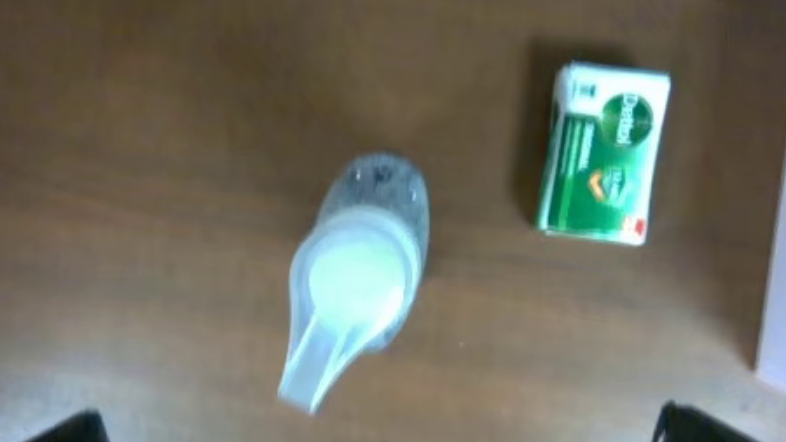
How wide is the soap box from the gripper's point of view?
[A] 11 mm [B] 117 mm [C] 53 mm [D] 24 mm
C
What's the biggest dimension of the soap box?
[A] 88 mm [B] 143 mm
A
Give the depth of the soap box relative to the camera.
[A] 582 mm [B] 290 mm [C] 72 mm [D] 145 mm
B
